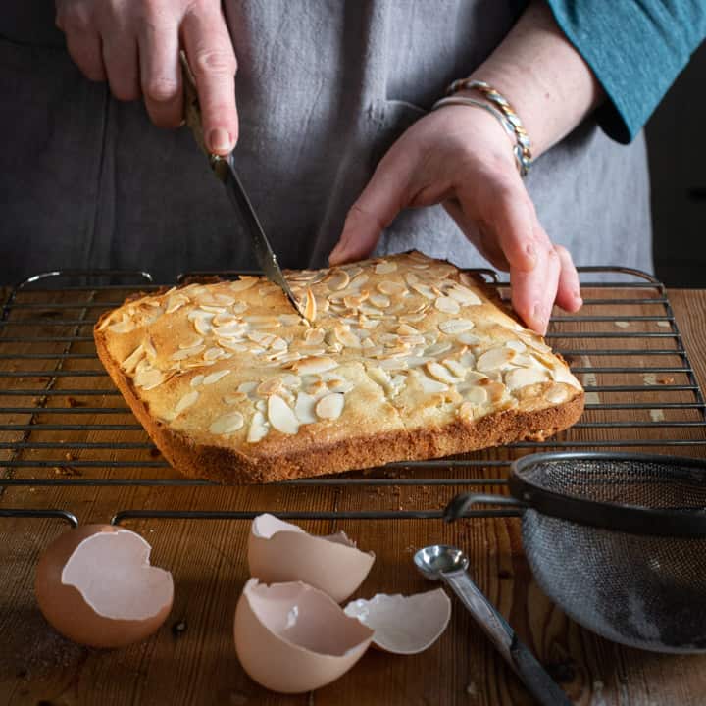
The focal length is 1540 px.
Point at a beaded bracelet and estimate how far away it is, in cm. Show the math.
Location: (506, 112)
Opposite edges: (469, 78), (531, 160)
Size in pixels = sqrt((531 - 469)**2 + (160 - 78)**2) = 103 px
Physical size ~ 5.5 cm
Depth = focal length * physical size / size in pixels = 1540 * 5.5 / 103 = 82.2 cm
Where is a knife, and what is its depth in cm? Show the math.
Location: (234, 190)
Opposite edges: (179, 53), (305, 320)
Size in pixels = sqrt((305 - 179)**2 + (320 - 53)**2) = 295 px
Physical size ~ 14.4 cm
Depth = focal length * physical size / size in pixels = 1540 * 14.4 / 295 = 75.2 cm
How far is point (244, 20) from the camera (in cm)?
80.9
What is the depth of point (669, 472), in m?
0.622
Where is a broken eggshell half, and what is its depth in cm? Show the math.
Location: (102, 586)
Opposite edges: (39, 562), (168, 613)
Size in pixels = sqrt((168 - 39)**2 + (613 - 562)**2) = 139 px
Physical size ~ 5.2 cm
Depth = focal length * physical size / size in pixels = 1540 * 5.2 / 139 = 57.6 cm
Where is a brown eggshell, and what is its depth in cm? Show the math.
Location: (295, 636)
Opposite edges: (235, 619), (361, 655)
Size in pixels = sqrt((361 - 235)**2 + (655 - 619)**2) = 131 px
Physical size ~ 4.7 cm
Depth = focal length * physical size / size in pixels = 1540 * 4.7 / 131 = 55.3 cm
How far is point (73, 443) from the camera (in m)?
0.694
